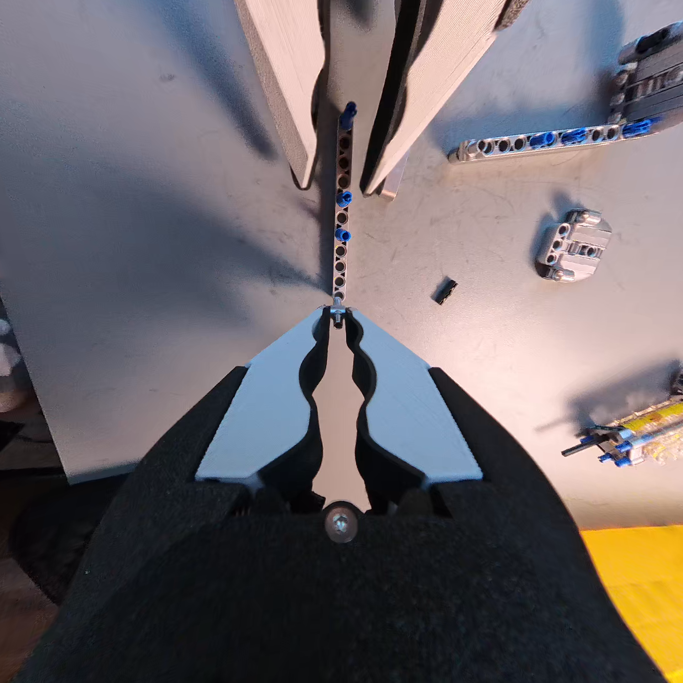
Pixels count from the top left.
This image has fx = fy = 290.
1. Check whether the yellow-and-grey assembly seen at (643, 432) lies at a greater depth than the grey tabletop seen at (111, 221).
(A) No (B) Yes
(B)
2. the spot at pixel (492, 286) or the small grey connector seen at (337, 312) nearer to camera
(A) the small grey connector seen at (337, 312) (B) the spot at pixel (492, 286)
(A)
3. Measure how far the small grey connector seen at (337, 312) and the yellow-and-grey assembly seen at (643, 432) are from each other.
(A) 23.9 centimeters (B) 79.1 centimeters (C) 43.5 centimeters
(A)
4. Determine whether the spot at pixel (334, 263) or the spot at pixel (658, 490) is closer to the camera.
(A) the spot at pixel (334, 263) (B) the spot at pixel (658, 490)
(A)
5. camera to the spot at pixel (532, 462) distance pls
(A) 19.0 centimeters (B) 11.3 centimeters (C) 32.0 centimeters (D) 6.7 centimeters
(D)
6. Could you tell me how far apart the grey tabletop seen at (111, 221) and the spot at pixel (532, 462) really are?
(A) 19.1 centimeters (B) 5.8 centimeters (C) 10.5 centimeters
(A)
7. what depth is the spot at pixel (628, 77) at
(A) 8.5 centimeters (B) 22.7 centimeters (C) 5.2 centimeters (D) 13.9 centimeters
(D)
